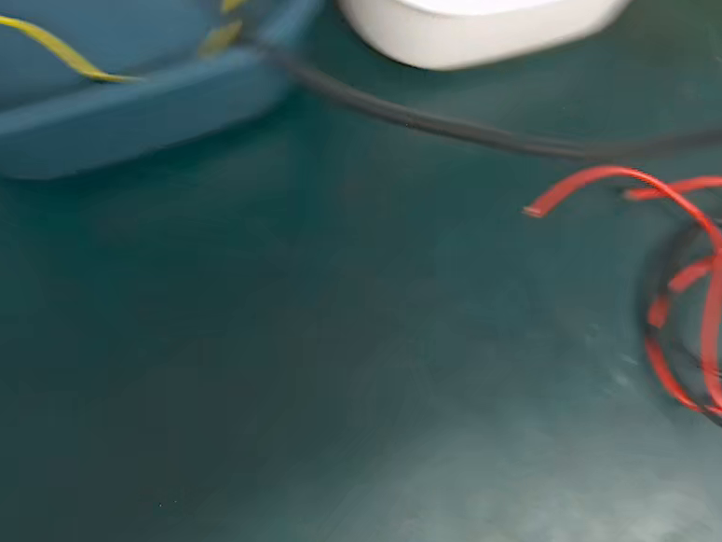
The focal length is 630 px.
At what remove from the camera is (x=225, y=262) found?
27.4 centimetres

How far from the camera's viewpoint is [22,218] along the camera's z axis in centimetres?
27.6

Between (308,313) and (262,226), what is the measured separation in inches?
1.58

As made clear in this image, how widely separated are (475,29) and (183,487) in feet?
0.667

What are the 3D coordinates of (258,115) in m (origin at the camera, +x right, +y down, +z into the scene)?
(-0.042, -0.063, 0.290)

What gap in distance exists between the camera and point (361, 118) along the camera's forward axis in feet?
0.955

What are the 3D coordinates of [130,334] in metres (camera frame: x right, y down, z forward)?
(-0.086, 0.023, 0.267)

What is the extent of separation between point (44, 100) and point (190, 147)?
2.24 inches

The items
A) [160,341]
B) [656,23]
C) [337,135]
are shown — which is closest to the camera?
[160,341]

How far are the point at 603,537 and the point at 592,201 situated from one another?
0.141m

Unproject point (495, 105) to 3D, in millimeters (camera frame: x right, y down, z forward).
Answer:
(66, -74, 295)

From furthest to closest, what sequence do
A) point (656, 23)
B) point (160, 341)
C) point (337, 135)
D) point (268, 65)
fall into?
point (656, 23) > point (337, 135) > point (160, 341) > point (268, 65)

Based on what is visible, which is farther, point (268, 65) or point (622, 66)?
point (622, 66)

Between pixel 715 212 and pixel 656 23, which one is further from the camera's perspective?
pixel 656 23

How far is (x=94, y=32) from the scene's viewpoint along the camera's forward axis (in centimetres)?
29.2

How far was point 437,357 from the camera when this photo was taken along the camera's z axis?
266 mm

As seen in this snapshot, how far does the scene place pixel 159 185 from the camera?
28.1 centimetres

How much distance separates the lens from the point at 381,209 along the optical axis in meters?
0.281

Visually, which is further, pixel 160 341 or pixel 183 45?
pixel 183 45

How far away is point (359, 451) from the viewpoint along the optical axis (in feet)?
0.843

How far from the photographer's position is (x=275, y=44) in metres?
0.228

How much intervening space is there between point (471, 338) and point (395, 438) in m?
0.051

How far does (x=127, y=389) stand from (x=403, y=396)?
0.105 metres
